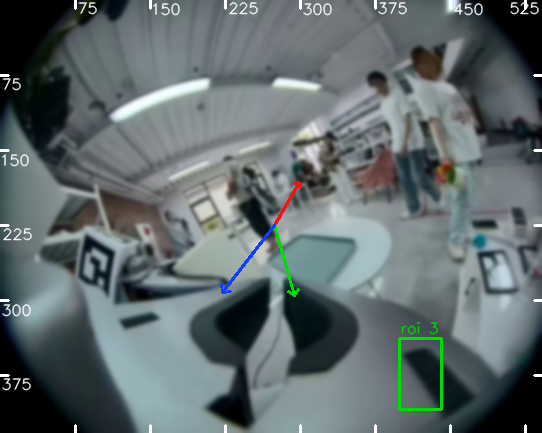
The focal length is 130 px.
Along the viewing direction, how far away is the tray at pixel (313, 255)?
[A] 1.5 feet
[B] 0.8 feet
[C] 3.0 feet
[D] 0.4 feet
A
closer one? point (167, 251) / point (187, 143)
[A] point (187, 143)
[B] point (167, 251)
A
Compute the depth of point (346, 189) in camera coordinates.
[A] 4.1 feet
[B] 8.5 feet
B
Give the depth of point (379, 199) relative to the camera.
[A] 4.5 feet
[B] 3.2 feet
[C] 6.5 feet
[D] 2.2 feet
C
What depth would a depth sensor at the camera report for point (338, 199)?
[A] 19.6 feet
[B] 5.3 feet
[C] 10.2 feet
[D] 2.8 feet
C
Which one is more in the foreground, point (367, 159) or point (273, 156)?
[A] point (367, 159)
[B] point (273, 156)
A
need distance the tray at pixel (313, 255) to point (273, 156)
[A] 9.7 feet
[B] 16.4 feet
B
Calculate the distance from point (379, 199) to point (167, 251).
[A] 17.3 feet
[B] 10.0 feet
A
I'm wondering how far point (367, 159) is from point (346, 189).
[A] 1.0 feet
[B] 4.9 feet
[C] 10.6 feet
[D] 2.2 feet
B
